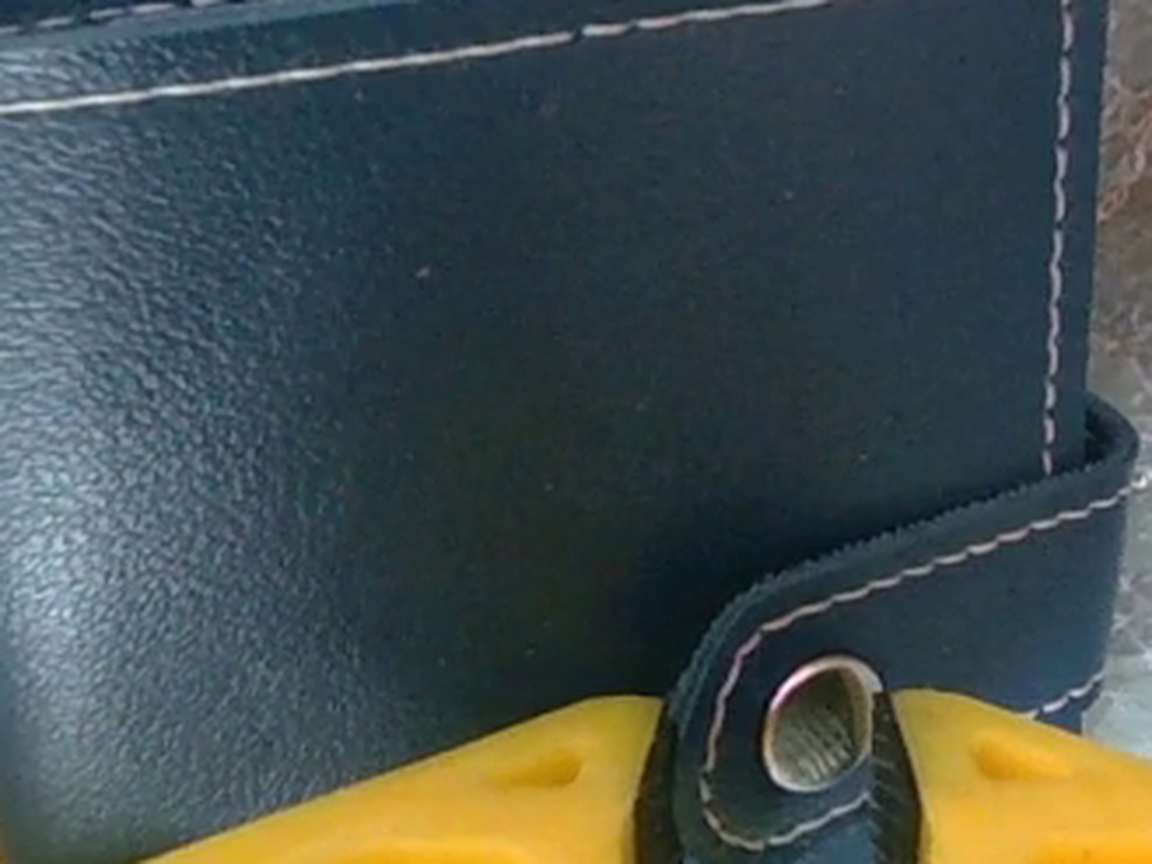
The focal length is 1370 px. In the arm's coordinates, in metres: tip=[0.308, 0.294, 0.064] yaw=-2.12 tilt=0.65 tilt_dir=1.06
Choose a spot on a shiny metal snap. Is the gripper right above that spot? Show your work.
Shiny metal snap: pixel (821, 704)
Where the gripper would land: (783, 751)
Error right in the image: about 0.002 m
Error up in the image: about 0.005 m
Image right, in the arm's axes = (cos(yaw), sin(yaw)) = (cos(-2.12), sin(-2.12)) = (-0.522, -0.853)
Image up, in the arm's axes = (-sin(yaw), cos(yaw)) = (0.853, -0.522)
Move = error right * image right + error up * image up = 0.002 * (-0.522, -0.853) + 0.005 * (0.853, -0.522) = (0.003, -0.004) m
Goal = tip + move = (0.308, 0.294) + (0.003, -0.004) = (0.311, 0.290) m
Distance to move = sqrt(0.003^2 + (-0.004)^2) = 0.005 m
Lined up (within 0.02 m)? 0.005 < 0.02, so yes
